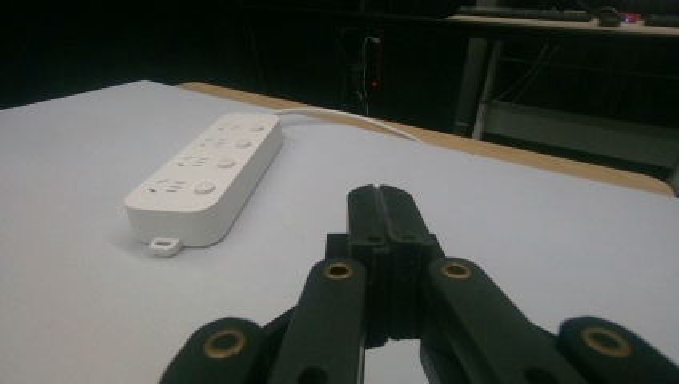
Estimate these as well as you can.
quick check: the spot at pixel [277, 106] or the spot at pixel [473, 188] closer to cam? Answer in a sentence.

Looking at the spot at pixel [277, 106] and the spot at pixel [473, 188], what sits nearer the lens is the spot at pixel [473, 188].

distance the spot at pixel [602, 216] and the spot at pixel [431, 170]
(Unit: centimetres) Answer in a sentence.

The straight-line distance between the spot at pixel [602, 216] and the spot at pixel [431, 170] is 15.4 centimetres.

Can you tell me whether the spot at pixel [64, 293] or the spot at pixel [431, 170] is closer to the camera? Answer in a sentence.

Of the two, the spot at pixel [64, 293] and the spot at pixel [431, 170], the one nearest the camera is the spot at pixel [64, 293].

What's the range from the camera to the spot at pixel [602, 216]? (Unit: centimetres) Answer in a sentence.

The depth of the spot at pixel [602, 216] is 29.8 centimetres.

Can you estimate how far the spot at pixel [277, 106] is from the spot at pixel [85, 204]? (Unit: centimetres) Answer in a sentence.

The segment joining the spot at pixel [85, 204] and the spot at pixel [277, 106] has a length of 35.1 centimetres.

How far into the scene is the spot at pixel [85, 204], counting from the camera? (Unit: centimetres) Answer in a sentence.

The camera sees the spot at pixel [85, 204] at a depth of 29.0 centimetres.

